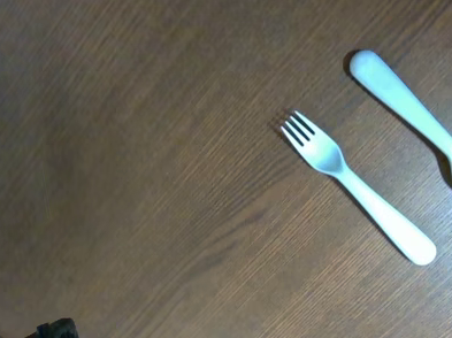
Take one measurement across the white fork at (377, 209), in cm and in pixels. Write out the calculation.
Real size ≈ 16.5 cm
Edges: (283, 115), (430, 261)
Size in the image = √((430 - 283)² + (261 - 115)²) = 207 px
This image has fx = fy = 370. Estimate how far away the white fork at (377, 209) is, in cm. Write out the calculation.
Depth = focal length · real size / size in the image = 370 · 16.5 / 207 = 29.5 cm
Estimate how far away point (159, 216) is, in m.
0.316
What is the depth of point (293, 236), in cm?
30.9
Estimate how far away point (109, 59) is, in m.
0.299
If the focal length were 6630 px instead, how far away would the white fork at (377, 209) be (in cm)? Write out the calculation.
Depth = focal length · real size / size in the image = 6630 · 16.5 / 207 = 528.5 cm
